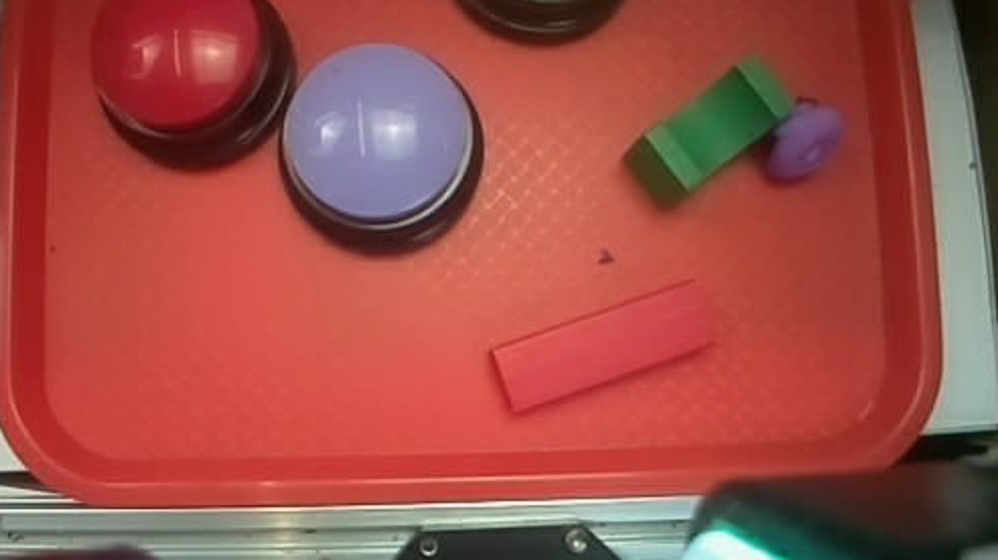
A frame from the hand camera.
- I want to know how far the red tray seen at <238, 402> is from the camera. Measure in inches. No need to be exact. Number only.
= 11
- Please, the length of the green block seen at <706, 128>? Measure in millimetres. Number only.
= 67
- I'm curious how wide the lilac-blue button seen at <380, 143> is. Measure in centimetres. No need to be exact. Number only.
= 8
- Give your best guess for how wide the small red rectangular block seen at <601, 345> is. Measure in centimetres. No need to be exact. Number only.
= 3
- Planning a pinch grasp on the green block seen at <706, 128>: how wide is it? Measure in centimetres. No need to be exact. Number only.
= 3
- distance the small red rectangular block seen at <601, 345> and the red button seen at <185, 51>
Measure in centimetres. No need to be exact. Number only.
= 21
